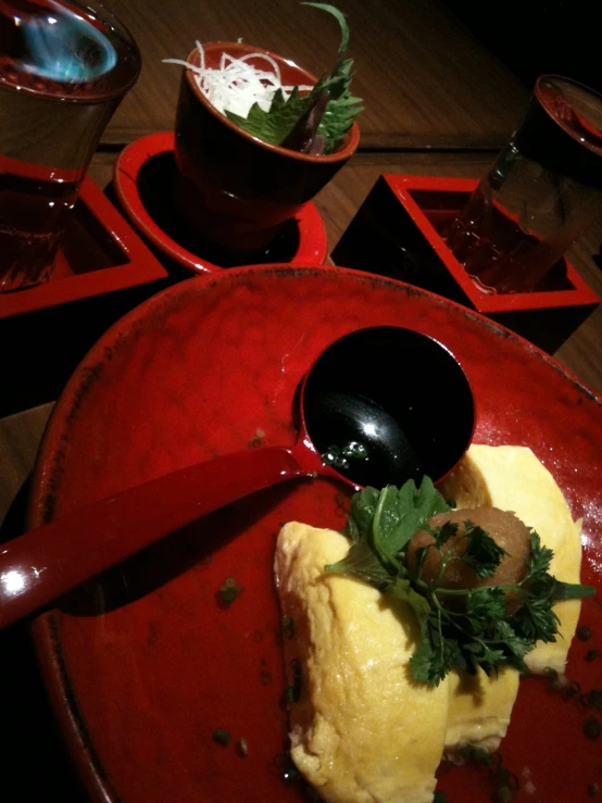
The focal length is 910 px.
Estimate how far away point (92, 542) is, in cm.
21.9
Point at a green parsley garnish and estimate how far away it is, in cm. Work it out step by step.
Position in the image: (430, 601)
Opposite edges: (352, 512), (554, 640)
Apparent size = √((554 − 352)² + (640 − 512)²) = 239 px
True size ≈ 6.7 cm
Distance = focal length × true size ÷ apparent size = 910 × 6.7 ÷ 239 = 25.5 cm
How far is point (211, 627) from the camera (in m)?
0.25
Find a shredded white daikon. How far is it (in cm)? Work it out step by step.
Position in the image: (238, 82)
Opposite edges: (165, 62), (309, 90)
Apparent size = √((309 − 165)² + (90 − 62)²) = 147 px
True size ≈ 5.2 cm
Distance = focal length × true size ÷ apparent size = 910 × 5.2 ÷ 147 = 32.2 cm
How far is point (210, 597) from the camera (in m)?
0.25
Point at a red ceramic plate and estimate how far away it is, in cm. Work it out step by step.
Position in the image: (161, 199)
Opposite edges: (113, 175), (324, 260)
Apparent size = √((324 − 113)² + (260 − 175)²) = 227 px
True size ≈ 8.3 cm
Distance = focal length × true size ÷ apparent size = 910 × 8.3 ÷ 227 = 33.3 cm
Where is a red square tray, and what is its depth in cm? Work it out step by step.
Position in the image: (436, 268)
Opposite edges: (360, 210), (579, 323)
Apparent size = √((579 − 360)² + (323 − 210)²) = 246 px
True size ≈ 10.1 cm
Distance = focal length × true size ÷ apparent size = 910 × 10.1 ÷ 246 = 37.4 cm
